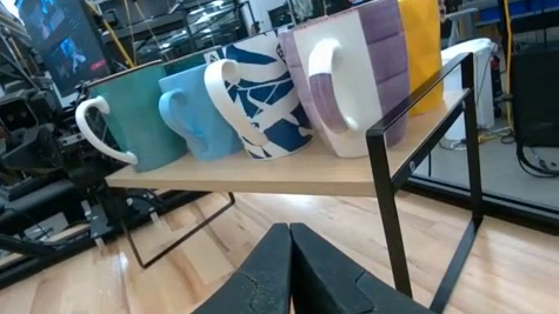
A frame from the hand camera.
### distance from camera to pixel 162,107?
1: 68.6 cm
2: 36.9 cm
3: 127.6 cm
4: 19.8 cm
2

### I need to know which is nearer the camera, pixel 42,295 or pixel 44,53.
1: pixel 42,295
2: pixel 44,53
1

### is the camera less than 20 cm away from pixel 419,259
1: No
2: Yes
1

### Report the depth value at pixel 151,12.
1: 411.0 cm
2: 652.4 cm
1

